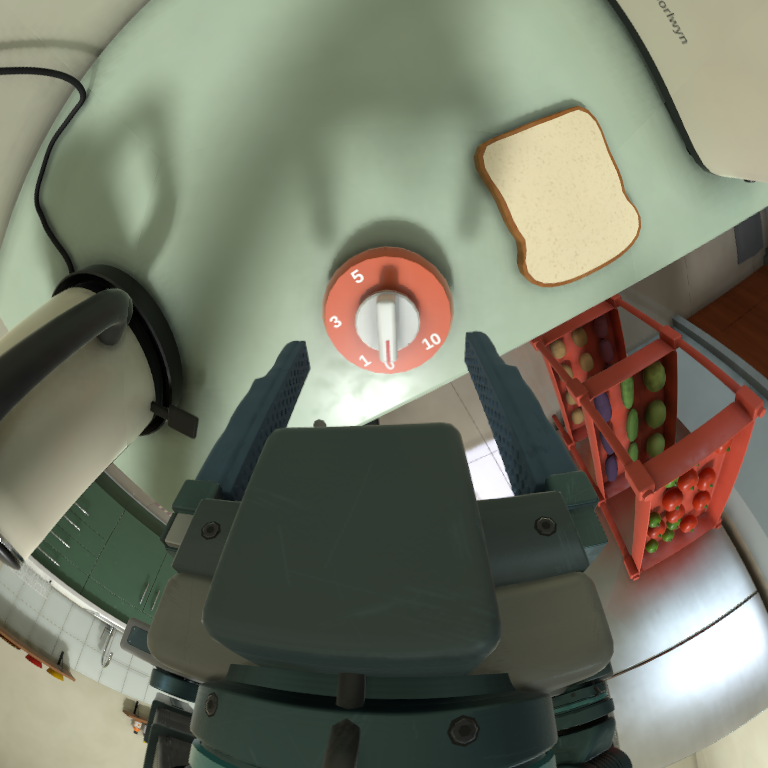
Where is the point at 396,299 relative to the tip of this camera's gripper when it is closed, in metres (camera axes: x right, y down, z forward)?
(0.006, -0.032, 0.023)

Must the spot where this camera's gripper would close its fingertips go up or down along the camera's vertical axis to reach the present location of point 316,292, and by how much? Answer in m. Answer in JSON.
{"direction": "up", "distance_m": 0.048}

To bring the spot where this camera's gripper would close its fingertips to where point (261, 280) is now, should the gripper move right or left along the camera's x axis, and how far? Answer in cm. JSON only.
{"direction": "left", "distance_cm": 9.0}

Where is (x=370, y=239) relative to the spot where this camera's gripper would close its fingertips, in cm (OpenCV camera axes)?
(-1.0, -7.9, 3.9)

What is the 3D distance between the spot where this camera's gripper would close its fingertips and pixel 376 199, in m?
0.10

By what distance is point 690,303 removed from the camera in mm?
1016

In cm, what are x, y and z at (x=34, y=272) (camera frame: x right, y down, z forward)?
(-38.3, -12.2, 20.0)

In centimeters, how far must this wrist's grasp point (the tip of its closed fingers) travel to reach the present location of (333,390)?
11.4

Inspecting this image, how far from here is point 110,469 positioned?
66.72 inches

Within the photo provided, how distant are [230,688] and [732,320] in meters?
1.78

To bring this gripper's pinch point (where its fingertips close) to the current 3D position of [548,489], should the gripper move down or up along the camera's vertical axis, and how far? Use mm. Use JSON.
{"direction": "down", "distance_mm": 44}

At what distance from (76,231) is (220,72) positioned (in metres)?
0.19

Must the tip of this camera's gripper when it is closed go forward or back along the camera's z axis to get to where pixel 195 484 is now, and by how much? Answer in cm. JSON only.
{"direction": "back", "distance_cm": 8.9}

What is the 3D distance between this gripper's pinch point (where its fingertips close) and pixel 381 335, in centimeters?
2.1

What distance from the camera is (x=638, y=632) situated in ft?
1.82

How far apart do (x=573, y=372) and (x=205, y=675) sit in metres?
1.26

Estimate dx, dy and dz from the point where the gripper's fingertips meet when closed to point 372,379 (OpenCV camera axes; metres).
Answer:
(-0.010, 0.014, 0.096)

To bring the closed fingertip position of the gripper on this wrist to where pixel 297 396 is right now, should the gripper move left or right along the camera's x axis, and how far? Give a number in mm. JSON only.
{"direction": "left", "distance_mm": 41}

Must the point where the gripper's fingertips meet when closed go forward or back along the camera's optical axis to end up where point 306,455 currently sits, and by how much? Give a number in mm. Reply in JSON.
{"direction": "back", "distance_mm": 122}

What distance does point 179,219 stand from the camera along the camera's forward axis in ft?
0.63
